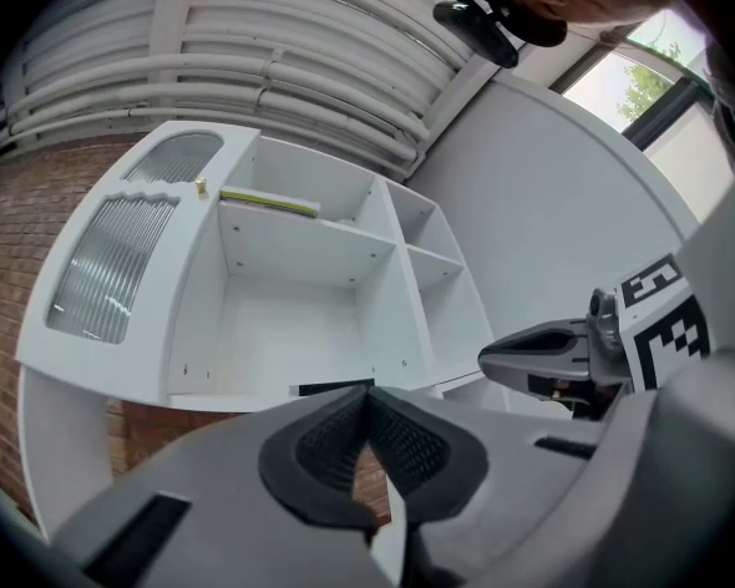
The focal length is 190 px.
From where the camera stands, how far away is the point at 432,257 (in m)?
0.507

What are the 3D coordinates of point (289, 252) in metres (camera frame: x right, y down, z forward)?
(-0.179, -0.097, 0.411)

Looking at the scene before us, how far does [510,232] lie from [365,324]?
0.801 m

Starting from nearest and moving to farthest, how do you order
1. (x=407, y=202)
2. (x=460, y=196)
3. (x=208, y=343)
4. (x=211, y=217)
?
(x=211, y=217) → (x=208, y=343) → (x=407, y=202) → (x=460, y=196)

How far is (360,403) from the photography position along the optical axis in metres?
0.096

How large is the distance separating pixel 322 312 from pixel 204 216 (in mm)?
374

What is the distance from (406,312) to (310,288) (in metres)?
0.301

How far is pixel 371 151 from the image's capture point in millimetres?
1032

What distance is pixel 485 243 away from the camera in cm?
85.2

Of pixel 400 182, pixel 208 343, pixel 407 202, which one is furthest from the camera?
pixel 400 182

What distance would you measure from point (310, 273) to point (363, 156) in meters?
0.984

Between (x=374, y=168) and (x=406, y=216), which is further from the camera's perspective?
(x=374, y=168)

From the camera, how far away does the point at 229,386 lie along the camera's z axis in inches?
13.53

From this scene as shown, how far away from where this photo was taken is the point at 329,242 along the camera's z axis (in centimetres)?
40.5

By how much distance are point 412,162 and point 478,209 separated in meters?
0.571

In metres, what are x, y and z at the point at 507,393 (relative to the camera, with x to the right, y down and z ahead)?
(0.392, 0.276, 0.416)

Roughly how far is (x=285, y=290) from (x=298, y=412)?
0.479 meters

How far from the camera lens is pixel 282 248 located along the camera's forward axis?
395mm

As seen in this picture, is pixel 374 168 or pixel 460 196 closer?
pixel 460 196

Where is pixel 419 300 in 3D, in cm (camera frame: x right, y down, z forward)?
(11.0, 1.4, 39.1)

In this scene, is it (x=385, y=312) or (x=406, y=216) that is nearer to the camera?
(x=385, y=312)

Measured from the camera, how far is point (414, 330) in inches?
14.30

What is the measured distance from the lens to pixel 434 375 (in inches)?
12.76
